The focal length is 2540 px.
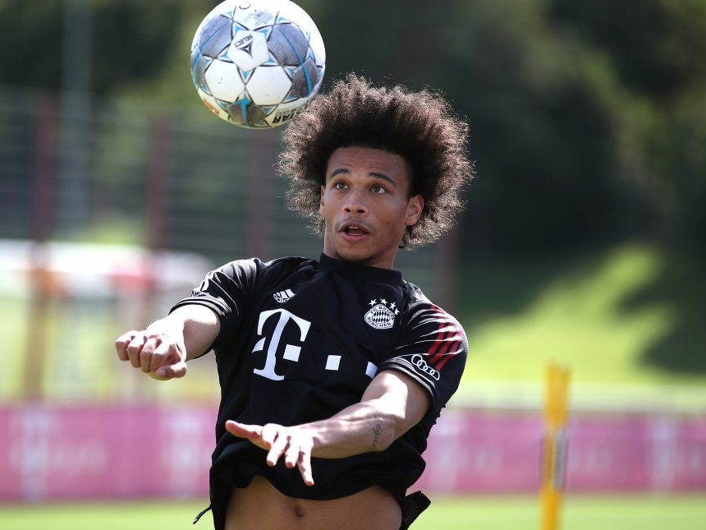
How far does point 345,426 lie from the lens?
7.58m

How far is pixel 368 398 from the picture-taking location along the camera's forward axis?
806 cm

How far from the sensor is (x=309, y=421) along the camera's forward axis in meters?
8.34

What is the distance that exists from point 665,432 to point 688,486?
1039mm

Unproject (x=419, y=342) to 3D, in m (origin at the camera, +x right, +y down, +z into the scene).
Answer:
(0.22, 0.26, 8.55)

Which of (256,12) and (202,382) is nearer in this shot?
(256,12)

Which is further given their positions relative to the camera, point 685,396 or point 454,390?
point 685,396

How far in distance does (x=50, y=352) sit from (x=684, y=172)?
41639 mm

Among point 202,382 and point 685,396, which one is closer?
point 202,382

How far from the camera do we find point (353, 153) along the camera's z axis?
9.09 meters

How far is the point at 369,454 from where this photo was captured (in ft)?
27.5

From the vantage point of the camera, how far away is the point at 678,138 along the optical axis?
78.2 metres

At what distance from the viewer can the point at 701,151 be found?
73145 mm

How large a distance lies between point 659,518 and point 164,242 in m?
8.91

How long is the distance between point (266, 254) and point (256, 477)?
28931mm

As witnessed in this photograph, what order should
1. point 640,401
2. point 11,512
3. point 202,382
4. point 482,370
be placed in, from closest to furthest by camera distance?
point 11,512, point 202,382, point 640,401, point 482,370

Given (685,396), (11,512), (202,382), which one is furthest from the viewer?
(685,396)

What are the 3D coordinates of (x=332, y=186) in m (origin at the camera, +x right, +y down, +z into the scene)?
(-0.07, -0.28, 8.97)

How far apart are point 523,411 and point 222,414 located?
96.9 ft

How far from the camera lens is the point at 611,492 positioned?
3692 cm

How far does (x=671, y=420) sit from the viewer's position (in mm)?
37235

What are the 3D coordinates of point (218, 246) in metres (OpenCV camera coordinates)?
(-2.00, -0.28, 37.87)

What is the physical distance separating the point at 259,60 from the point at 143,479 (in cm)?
2095
